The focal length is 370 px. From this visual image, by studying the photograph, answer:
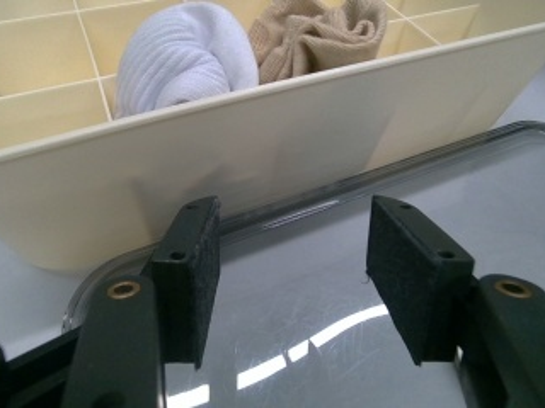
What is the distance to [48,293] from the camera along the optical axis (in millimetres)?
149

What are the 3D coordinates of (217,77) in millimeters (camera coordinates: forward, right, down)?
(149, -23, -51)

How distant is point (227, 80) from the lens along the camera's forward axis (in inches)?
6.01

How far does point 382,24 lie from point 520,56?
0.264 feet

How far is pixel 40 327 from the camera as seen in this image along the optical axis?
14.1 centimetres

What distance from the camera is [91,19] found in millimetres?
194

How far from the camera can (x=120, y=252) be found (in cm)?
15.7

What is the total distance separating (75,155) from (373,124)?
120 mm

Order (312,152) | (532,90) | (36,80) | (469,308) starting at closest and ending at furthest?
1. (469,308)
2. (312,152)
3. (36,80)
4. (532,90)

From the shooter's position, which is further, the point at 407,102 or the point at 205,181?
the point at 407,102

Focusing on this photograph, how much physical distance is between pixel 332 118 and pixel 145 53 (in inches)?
3.18

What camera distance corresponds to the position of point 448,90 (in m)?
0.171

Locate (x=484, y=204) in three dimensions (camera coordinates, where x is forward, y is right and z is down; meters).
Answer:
(0.200, 0.112, 0.000)

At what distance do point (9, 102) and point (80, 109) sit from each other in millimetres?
27

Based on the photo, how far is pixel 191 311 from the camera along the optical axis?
0.232 ft

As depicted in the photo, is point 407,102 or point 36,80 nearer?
point 407,102

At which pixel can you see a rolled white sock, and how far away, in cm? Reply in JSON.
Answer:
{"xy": [181, 55], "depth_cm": 14.9}

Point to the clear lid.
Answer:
(523, 215)

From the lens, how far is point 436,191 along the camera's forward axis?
20.3 centimetres

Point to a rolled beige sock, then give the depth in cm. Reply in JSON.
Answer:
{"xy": [312, 33], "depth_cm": 14.7}
